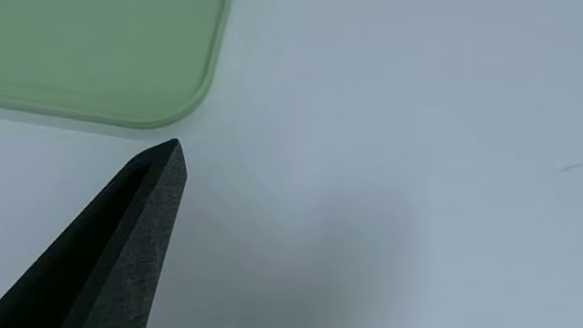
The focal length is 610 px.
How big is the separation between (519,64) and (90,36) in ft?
0.777

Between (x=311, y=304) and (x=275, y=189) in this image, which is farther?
(x=275, y=189)

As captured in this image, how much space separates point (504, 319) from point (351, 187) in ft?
0.328

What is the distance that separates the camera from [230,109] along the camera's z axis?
328mm

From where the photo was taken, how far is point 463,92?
1.081 feet

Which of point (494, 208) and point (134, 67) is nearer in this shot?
point (494, 208)

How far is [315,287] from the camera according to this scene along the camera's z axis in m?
0.293

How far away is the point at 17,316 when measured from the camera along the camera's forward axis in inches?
3.18

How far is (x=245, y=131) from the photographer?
324 millimetres

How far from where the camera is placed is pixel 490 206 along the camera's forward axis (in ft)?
1.002

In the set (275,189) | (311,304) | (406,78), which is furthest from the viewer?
(406,78)

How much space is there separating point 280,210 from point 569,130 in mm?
163

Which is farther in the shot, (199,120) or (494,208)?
(199,120)

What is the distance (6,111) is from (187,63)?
0.308ft

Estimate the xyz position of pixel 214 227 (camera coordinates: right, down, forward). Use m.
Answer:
(-0.037, 0.032, 0.305)

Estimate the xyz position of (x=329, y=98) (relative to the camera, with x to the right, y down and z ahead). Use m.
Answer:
(0.021, -0.035, 0.330)

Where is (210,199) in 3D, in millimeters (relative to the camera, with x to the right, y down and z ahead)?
(-39, 18, 311)

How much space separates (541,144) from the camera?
1.041 feet

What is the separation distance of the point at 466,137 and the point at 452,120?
1.2 cm

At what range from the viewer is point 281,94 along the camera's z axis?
331mm

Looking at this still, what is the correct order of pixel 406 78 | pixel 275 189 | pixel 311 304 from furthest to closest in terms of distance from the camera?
pixel 406 78, pixel 275 189, pixel 311 304

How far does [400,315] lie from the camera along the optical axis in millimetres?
287

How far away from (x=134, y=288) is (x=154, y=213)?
0.014 m
